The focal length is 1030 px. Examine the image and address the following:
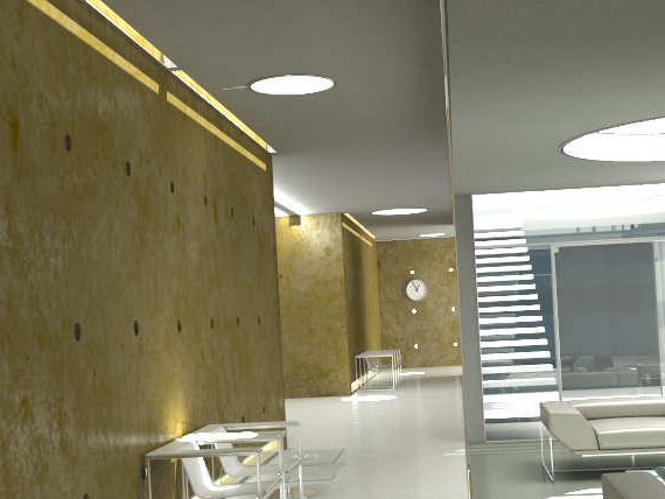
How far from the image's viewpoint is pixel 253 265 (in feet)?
34.0

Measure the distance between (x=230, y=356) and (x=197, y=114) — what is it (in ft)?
6.94

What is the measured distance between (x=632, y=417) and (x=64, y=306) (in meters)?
5.48

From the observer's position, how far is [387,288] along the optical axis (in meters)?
26.4

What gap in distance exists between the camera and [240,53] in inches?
284

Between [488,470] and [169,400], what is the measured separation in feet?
11.1

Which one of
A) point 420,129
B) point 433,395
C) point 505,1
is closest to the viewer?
point 505,1

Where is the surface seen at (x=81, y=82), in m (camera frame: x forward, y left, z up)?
(5.81, 1.39, 0.92)

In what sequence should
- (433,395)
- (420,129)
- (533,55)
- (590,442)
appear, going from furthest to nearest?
1. (433,395)
2. (420,129)
3. (590,442)
4. (533,55)

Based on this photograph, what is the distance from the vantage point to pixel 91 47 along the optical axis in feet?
19.8

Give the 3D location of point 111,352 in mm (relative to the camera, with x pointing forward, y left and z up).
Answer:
(5989, 1273, -597)

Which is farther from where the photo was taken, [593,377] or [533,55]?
[593,377]

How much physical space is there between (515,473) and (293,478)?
6.63ft

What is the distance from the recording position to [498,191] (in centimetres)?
1117

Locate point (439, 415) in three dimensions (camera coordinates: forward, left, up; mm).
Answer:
(14131, -1472, -2291)

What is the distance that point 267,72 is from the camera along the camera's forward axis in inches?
308

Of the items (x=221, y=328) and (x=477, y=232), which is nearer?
(x=221, y=328)

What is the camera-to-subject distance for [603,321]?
36.0 ft

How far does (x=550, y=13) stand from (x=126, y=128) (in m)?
3.09

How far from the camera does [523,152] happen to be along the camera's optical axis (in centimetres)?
837

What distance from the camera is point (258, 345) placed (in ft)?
33.9

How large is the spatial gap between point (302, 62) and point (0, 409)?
3856 mm

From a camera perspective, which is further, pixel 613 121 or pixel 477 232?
pixel 477 232
